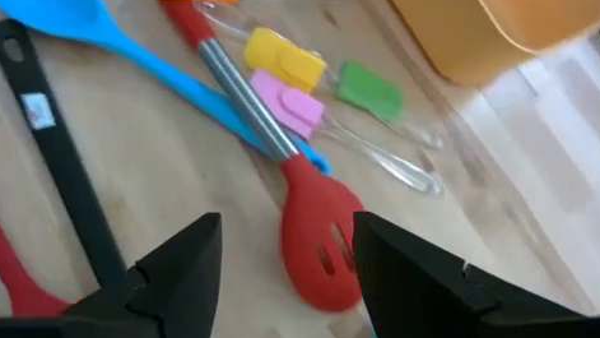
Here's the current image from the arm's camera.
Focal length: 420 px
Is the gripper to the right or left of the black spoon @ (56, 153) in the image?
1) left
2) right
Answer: 2
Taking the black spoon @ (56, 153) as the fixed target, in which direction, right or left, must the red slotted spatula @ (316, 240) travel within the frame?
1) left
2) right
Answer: 1
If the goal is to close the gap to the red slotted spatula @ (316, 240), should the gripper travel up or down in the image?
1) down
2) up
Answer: 1
